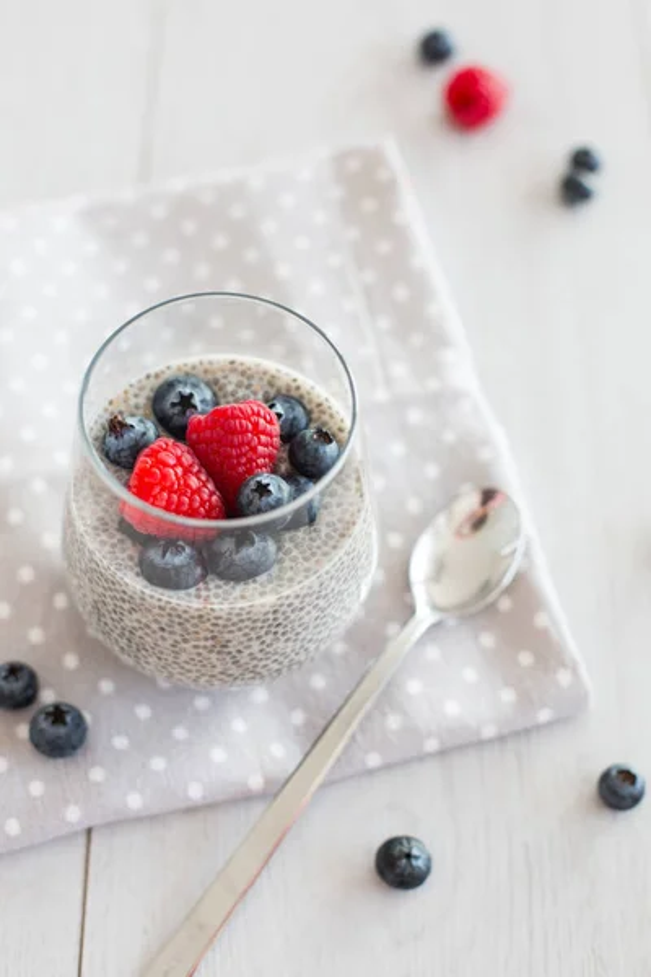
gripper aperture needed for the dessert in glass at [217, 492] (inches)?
2.8 inches, roughly.
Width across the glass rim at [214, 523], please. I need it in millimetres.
Best guess: 63 millimetres.
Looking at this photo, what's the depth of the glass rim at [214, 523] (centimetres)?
The depth is 44.0 centimetres.
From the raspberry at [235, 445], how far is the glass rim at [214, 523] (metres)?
0.026 metres
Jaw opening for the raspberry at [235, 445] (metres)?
Around 0.021 metres, I'd say.
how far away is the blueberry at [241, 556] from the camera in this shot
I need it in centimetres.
That's 44.9 centimetres.
